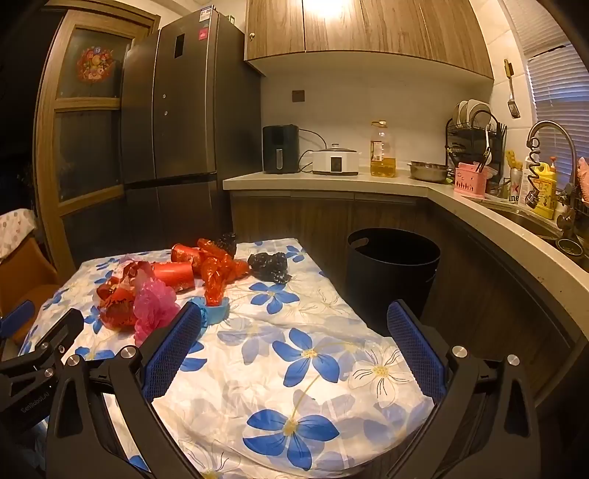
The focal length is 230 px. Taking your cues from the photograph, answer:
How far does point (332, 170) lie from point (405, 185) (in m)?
0.42

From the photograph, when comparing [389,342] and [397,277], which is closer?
[389,342]

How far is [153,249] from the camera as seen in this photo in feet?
3.98

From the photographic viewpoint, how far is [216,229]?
1.07 meters

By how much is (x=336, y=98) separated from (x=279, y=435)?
1.64m

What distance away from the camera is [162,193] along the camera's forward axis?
3.436ft

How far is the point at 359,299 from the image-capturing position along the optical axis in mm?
458

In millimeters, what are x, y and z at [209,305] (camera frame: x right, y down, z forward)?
(-148, 113, 372)

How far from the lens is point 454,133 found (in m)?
1.10

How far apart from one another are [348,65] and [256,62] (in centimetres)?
56.8

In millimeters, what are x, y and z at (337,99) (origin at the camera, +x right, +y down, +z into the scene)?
(298, -952, 1290)

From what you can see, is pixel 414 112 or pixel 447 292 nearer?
pixel 447 292

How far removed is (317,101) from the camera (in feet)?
4.35

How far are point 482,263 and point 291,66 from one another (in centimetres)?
146.0

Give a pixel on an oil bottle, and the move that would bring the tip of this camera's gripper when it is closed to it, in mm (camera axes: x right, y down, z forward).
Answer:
(383, 151), offset (512, -548, 1024)

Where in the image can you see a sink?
(526, 217)

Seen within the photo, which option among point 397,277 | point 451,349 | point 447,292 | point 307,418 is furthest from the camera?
point 447,292

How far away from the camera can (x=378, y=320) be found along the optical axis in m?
0.44

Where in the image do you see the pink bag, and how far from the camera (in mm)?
[153, 305], 257 mm

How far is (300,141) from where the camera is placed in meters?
1.44

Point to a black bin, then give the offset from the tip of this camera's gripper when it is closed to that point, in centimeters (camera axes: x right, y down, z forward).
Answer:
(391, 265), offset (17.8, 0.6, 25.4)

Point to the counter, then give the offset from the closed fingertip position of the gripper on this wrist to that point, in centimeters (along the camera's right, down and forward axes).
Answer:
[331,180], offset (16.7, -30.3, 82.9)
